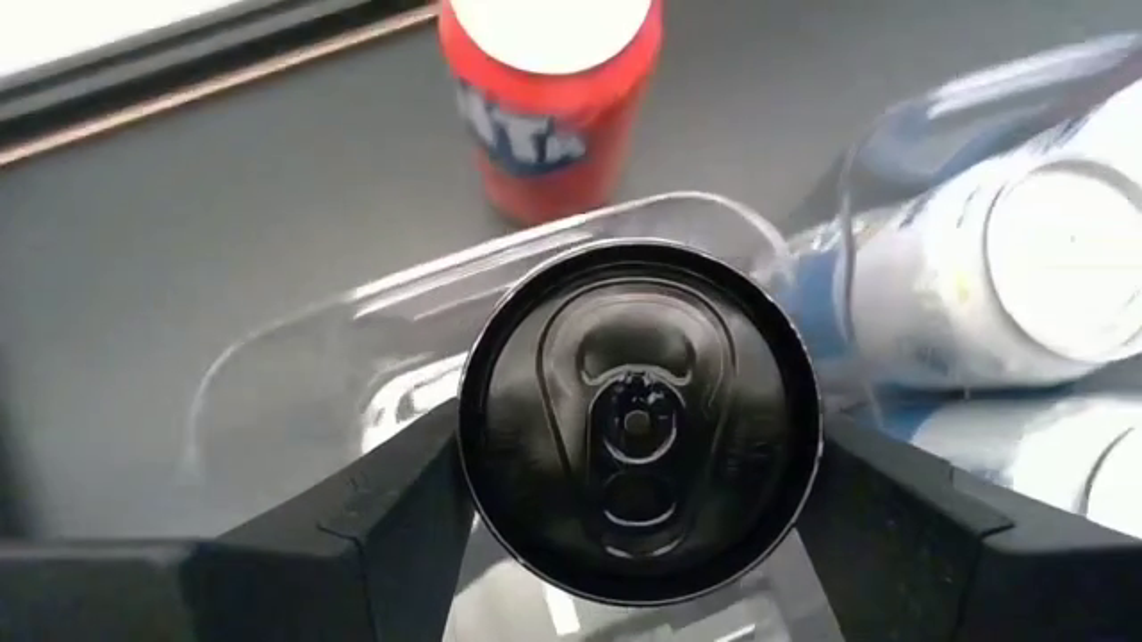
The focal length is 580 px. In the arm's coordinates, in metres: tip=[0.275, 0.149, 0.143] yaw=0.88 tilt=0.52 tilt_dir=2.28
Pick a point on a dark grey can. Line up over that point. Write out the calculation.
Dark grey can: at (641, 411)
Where the gripper would land: (629, 427)
Gap right in the image ≈ -0.003 m
Gap up in the image ≈ 0.003 m
Image right, in the arm's axes = (cos(yaw), sin(yaw)) = (cos(0.88), sin(0.88)) = (0.637, 0.771)
Image up, in the arm's axes = (-sin(yaw), cos(yaw)) = (-0.771, 0.637)
Move = gap right * image right + gap up * image up = -0.003 * (0.637, 0.771) + 0.003 * (-0.771, 0.637) = (-0.004, 0.000) m
Target = tip + move = (0.275, 0.149) + (-0.004, 0.000) = (0.271, 0.149) m
Length of the move = sqrt((-0.004)^2 + 0.000^2) = 0.004 m
Lined up to begin with (within 0.02 m)? 0.004 < 0.02, so yes
